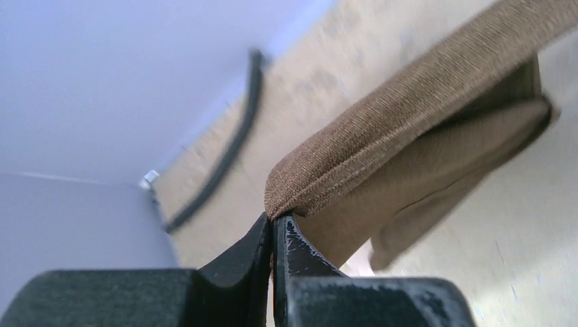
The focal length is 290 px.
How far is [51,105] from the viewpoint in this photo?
42.9 centimetres

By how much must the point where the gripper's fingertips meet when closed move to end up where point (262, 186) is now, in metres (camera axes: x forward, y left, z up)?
(0.351, 0.045, -0.009)

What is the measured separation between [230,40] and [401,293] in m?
0.51

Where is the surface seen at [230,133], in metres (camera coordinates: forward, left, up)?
(0.553, 0.118, 0.063)

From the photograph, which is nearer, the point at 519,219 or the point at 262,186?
the point at 519,219

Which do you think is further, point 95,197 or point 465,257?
point 95,197

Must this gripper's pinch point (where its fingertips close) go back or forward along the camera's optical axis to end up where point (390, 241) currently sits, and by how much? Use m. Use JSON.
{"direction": "forward", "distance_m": 0.211}

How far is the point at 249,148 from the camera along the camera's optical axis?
0.52m

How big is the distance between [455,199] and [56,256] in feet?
1.94

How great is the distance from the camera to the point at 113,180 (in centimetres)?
62.3

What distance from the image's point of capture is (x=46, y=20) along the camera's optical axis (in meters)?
0.34

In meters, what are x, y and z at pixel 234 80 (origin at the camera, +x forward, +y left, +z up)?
(0.552, 0.111, 0.162)

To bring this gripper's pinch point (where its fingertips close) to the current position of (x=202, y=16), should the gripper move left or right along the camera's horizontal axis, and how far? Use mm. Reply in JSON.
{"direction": "left", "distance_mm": 125}

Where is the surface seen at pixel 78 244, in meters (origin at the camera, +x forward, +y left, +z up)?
(0.498, 0.369, -0.135)

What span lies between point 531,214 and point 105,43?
1.861 ft

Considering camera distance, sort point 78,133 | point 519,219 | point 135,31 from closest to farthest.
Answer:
point 519,219
point 135,31
point 78,133

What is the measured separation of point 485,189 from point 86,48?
538mm

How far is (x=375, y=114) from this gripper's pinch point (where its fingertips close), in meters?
0.07

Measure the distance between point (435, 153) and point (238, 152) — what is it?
1.221 feet

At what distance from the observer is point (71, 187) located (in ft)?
1.81

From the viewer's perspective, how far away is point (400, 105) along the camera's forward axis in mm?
132

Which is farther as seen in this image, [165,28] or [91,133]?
[91,133]

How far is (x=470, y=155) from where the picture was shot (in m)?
0.24

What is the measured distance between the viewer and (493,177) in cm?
33.8

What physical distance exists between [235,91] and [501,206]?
459mm

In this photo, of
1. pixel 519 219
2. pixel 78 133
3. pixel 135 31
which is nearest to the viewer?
pixel 519 219

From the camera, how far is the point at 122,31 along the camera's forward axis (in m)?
0.39
